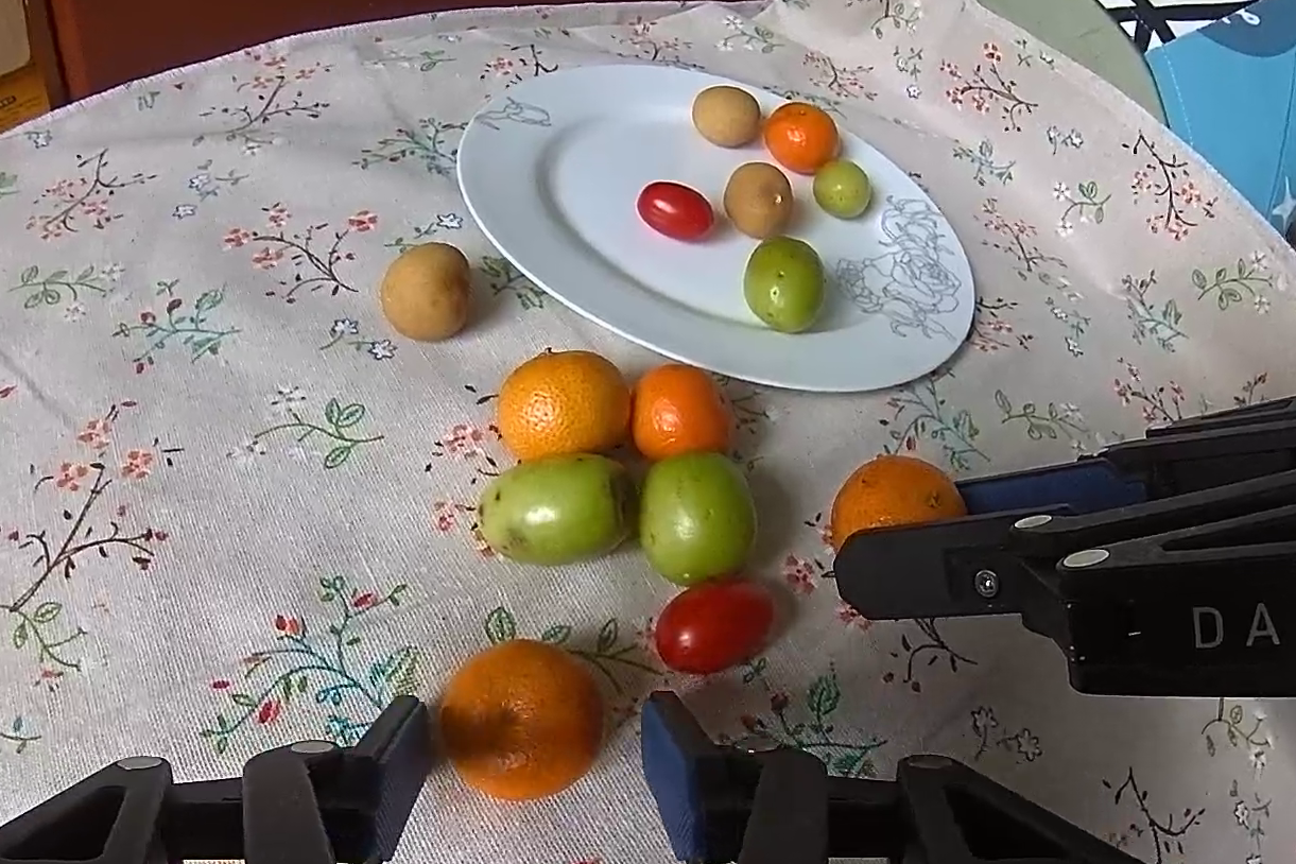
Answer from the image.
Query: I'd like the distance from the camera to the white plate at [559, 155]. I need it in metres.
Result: 0.287 metres
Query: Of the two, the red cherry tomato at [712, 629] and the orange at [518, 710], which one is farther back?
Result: the red cherry tomato
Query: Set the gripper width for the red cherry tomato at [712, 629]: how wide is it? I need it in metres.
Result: 0.020 metres
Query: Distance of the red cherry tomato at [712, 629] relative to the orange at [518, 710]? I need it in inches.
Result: 2.0 inches
